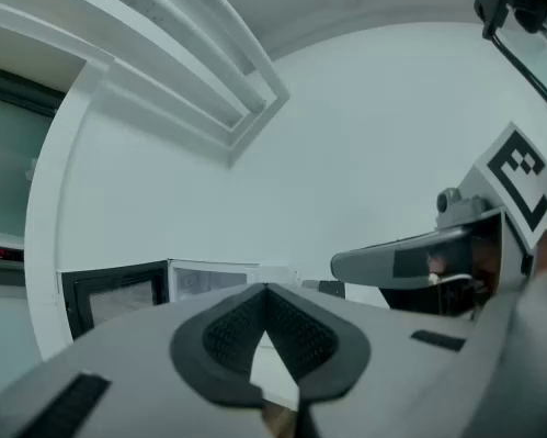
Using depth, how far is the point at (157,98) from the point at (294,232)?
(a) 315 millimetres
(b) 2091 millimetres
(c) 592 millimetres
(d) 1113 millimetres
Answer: (d)
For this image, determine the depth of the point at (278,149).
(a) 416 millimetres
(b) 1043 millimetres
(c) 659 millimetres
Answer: (b)
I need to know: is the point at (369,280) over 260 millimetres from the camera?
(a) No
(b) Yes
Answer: (a)
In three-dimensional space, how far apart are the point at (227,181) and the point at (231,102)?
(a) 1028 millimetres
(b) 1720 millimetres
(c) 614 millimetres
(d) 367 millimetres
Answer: (c)
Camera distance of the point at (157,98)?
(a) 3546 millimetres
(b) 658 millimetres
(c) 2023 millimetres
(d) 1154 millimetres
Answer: (b)
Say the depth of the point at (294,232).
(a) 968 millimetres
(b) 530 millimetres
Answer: (a)
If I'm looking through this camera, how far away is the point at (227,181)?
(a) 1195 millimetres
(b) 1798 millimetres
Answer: (a)
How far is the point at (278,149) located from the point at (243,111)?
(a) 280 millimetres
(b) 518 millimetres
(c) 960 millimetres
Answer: (b)
